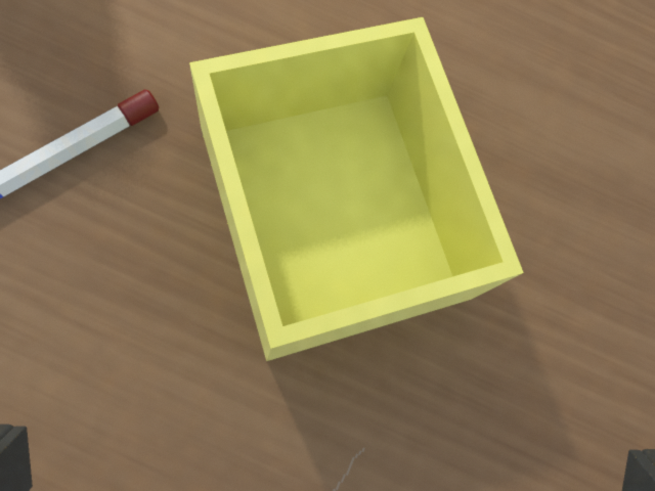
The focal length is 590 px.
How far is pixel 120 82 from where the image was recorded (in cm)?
23.5

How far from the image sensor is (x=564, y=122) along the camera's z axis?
10.08 inches

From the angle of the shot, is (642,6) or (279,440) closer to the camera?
(279,440)

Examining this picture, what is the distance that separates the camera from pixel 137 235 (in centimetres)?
22.0

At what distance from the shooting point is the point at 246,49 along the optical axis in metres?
0.25

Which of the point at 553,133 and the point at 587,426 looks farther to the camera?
the point at 553,133

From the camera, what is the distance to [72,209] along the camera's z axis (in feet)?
0.72

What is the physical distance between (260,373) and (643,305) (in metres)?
0.15

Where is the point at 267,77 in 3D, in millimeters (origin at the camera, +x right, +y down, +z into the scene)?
(-21, -58, 203)

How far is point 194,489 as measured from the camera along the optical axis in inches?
7.83

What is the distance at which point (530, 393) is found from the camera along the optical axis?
0.22m

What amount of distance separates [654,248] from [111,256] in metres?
0.22

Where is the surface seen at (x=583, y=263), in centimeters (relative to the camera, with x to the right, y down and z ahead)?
(10.4, 0.7, 23.9)

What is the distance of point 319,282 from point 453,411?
0.07m

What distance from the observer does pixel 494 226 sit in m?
0.19

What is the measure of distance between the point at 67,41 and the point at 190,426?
15.9 cm

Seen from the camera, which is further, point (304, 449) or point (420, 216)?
point (420, 216)

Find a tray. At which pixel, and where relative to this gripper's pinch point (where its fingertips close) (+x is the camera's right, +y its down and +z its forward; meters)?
(348, 184), offset (0.009, -0.064, 0.126)
